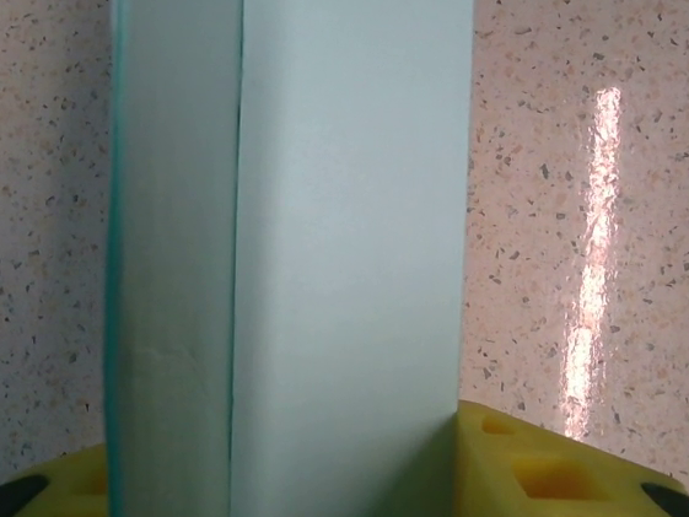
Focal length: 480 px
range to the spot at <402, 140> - 2.9 inches
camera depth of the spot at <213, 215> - 2.4 inches
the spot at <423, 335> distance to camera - 3.0 inches
